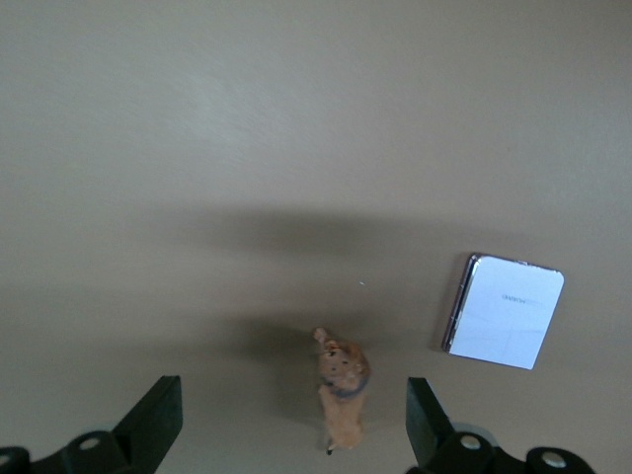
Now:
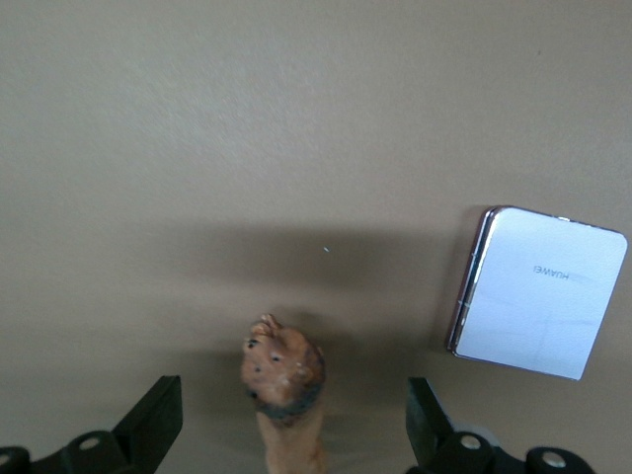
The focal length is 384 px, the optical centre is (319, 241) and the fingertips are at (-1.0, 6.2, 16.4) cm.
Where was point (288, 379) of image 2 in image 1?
[354, 374]
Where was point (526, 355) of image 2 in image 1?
[496, 353]
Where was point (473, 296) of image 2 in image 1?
[461, 314]
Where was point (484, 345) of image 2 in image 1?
[468, 347]
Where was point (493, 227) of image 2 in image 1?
[475, 269]
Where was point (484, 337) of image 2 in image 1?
[468, 341]
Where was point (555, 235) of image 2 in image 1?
[517, 274]
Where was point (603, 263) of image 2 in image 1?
[548, 292]
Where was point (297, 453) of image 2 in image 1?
[350, 420]
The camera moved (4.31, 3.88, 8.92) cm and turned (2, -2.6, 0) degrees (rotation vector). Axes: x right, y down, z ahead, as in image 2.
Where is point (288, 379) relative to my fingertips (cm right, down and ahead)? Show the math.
In image 1: (354, 374)
Lens distortion: small
Without the rotation = (354, 374) rotated by (-2, 2.6, 0) degrees = (372, 390)
Disparity in x = 372 − 288 = 84 px
Pixels from centre = 372 − 319 = 53 px
Depth = (focal length × move right − pixels from centre × move ahead) ÷ disparity = (384 × 4.31 − 53 × 8.92) ÷ 84 = (1655.04 − 472.76) ÷ 84 = 1182.28 ÷ 84 = 14.1 cm
Right of the camera = (x − centre x) × depth ÷ focal length = (288 − 319) × 14.1 ÷ 384 = -1.1 cm
Down from the camera = (y − centre y) × depth ÷ focal length = (379 − 241) × 14.1 ÷ 384 = 5.1 cm
Offset = (right, down, depth) − fingertips = (-1.1, 5.1, 14.1) − (-1.0, 6.2, 16.4) = (-0.1, -1.1, -2.3) cm
If I closed now, would that point be between the fingertips? maybe
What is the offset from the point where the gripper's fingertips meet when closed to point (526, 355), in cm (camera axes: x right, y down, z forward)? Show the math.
In image 1: (496, 353)
Lens distortion: small, but the parallax is too slight for a reliable depth
Estimated depth ≈ 20.8 cm
Right of the camera ≈ 11.4 cm
Down from the camera ≈ 6.2 cm
Offset = (right, down, depth) − fingertips = (11.4, 6.2, 20.8) − (-1.0, 6.2, 16.4) = (12.4, 0.0, 4.4) cm
If I closed now, would that point be between the fingertips? no
